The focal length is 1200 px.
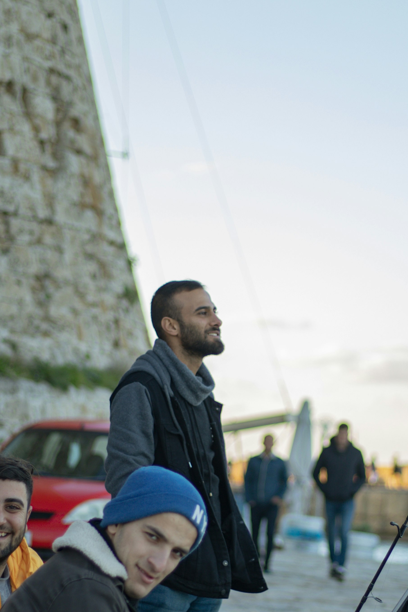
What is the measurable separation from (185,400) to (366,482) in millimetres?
10157

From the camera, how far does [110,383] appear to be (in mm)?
17532

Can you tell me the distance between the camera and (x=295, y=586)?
508 inches

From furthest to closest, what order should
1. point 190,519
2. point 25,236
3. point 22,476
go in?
point 25,236
point 22,476
point 190,519

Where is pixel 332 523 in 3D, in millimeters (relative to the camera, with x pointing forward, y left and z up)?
(14091, -1530, -2593)

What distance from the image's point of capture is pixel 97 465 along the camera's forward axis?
1145cm

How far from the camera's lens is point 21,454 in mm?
11699

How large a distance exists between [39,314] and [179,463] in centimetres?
1318

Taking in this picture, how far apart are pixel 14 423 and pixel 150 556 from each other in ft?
43.4

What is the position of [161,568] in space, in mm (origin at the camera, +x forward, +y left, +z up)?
(2845, 101, -630)

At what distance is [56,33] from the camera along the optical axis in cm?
1814

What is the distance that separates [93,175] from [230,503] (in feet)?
48.4

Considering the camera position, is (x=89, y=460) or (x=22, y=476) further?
(x=89, y=460)

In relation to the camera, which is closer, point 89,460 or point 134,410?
point 134,410

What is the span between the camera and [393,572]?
49.8ft

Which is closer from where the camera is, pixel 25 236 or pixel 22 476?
pixel 22 476

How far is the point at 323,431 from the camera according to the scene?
2611 cm

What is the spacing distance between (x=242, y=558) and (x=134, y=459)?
54 centimetres

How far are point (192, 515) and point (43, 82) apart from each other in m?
15.5

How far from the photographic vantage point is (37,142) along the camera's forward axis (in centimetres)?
1746

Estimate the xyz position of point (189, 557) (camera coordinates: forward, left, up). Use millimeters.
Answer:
(3867, 48, -818)

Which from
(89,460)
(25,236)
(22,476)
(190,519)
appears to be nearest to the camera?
(190,519)

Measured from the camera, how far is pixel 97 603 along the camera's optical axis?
2675mm
